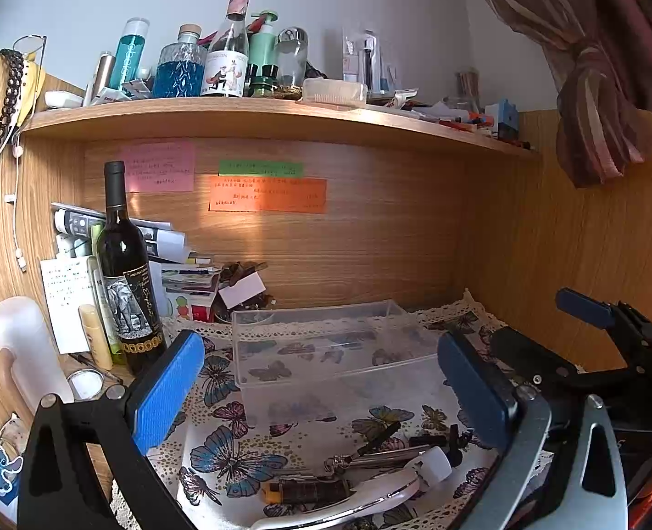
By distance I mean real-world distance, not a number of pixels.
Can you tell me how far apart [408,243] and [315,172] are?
24.3 cm

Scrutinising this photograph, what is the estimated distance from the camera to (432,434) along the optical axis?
27.1 cm

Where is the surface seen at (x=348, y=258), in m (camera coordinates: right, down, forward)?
(0.043, -0.013, 0.549)

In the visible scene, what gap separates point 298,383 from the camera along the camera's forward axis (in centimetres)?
26.1

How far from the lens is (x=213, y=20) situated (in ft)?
1.136

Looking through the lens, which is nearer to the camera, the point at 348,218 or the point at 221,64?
the point at 221,64

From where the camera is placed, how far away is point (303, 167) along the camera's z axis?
18.58 inches

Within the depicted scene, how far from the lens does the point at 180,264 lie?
1.268ft

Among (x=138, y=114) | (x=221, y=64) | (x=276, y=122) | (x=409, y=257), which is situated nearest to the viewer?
(x=138, y=114)

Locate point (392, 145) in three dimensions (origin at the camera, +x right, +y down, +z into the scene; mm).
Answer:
(115, -204, 444)

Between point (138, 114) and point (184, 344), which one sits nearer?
point (184, 344)

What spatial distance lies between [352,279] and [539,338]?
15.07 inches

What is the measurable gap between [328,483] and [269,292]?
372mm

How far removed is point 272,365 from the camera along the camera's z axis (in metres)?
0.387

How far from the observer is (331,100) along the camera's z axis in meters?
0.242

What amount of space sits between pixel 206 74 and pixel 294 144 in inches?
9.05

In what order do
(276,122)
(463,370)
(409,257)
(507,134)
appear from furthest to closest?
(409,257), (507,134), (276,122), (463,370)

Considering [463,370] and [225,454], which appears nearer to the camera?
[463,370]

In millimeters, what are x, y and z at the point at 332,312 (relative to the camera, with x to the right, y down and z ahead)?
(11, 75, 440)

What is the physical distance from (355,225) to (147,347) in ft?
1.350

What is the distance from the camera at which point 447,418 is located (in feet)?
0.966

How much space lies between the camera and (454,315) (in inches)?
21.24

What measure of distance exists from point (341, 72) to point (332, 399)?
0.544 meters
